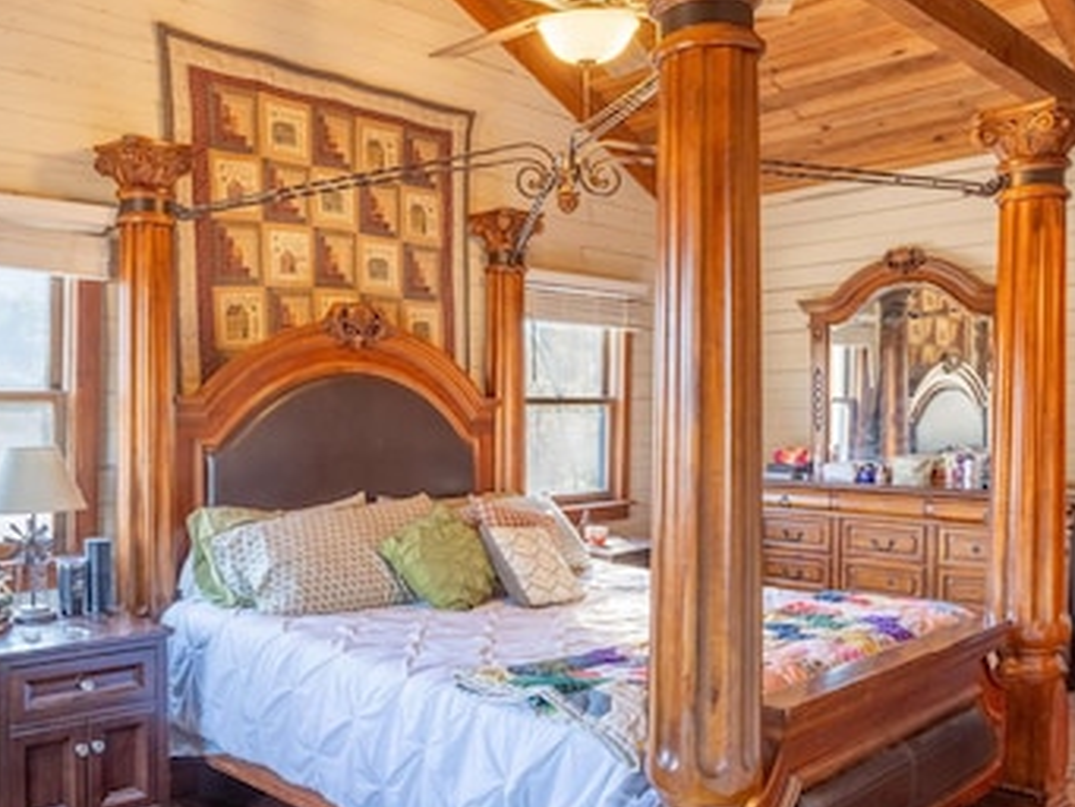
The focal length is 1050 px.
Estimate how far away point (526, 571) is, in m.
3.852
